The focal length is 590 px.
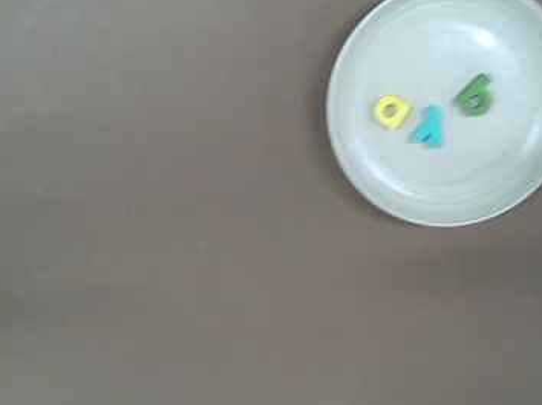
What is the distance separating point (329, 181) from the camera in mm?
514

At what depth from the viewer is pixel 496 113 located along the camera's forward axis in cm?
48.2

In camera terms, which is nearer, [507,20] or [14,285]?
[507,20]

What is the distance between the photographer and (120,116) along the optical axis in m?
0.52

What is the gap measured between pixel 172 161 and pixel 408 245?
0.722ft

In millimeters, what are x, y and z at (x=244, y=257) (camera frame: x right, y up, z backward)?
(-24, -50, -538)

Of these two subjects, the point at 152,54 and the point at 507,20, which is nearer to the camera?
the point at 507,20

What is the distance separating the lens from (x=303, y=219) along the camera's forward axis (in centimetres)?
52.4

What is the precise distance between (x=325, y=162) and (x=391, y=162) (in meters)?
0.06

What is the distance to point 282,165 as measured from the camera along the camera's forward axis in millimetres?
514

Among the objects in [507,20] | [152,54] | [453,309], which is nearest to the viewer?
[507,20]

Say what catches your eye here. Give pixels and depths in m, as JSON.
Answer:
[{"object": "beige plate", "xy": [506, 164], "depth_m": 0.490}]

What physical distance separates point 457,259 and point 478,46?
18.4 centimetres

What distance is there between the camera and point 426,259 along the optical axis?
523mm

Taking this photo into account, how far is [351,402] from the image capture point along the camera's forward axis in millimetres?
566

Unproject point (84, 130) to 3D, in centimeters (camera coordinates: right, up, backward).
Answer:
(-15.9, 6.1, -52.1)

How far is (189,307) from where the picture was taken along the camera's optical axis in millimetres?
556

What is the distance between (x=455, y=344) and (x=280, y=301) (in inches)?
6.63
